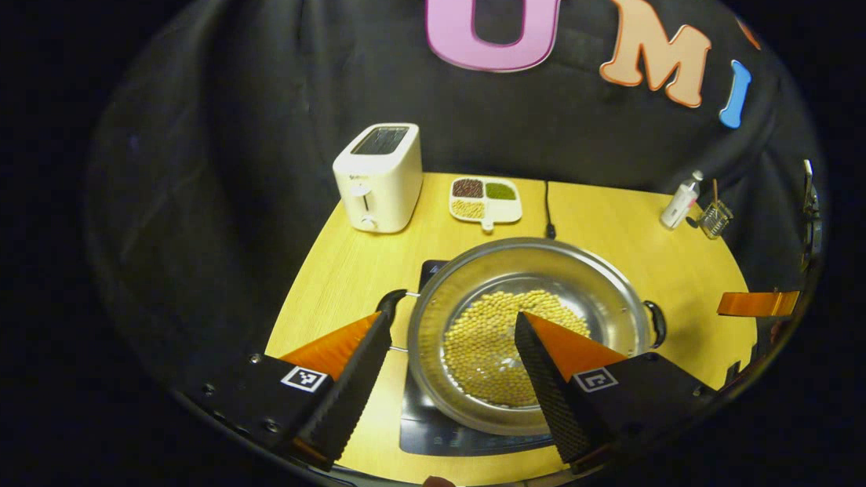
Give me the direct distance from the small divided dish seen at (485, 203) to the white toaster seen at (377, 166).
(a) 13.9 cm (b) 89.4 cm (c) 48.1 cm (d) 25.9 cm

(d)

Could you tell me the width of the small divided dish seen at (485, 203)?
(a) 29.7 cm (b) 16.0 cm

(b)

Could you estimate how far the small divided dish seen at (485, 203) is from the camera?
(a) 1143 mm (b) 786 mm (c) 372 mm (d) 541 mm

(d)

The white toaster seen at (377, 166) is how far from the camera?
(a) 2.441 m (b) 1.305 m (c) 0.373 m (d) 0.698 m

(c)

